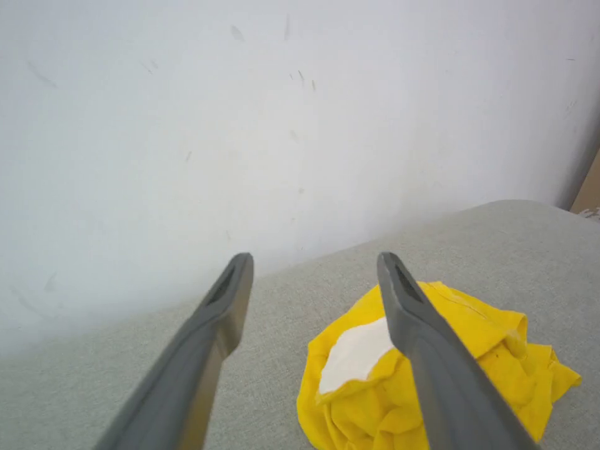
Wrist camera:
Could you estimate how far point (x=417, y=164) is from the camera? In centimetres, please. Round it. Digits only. 54
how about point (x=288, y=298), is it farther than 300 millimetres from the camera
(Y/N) Y
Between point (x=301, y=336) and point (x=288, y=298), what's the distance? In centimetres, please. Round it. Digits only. 6
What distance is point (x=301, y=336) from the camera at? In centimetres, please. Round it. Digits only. 30
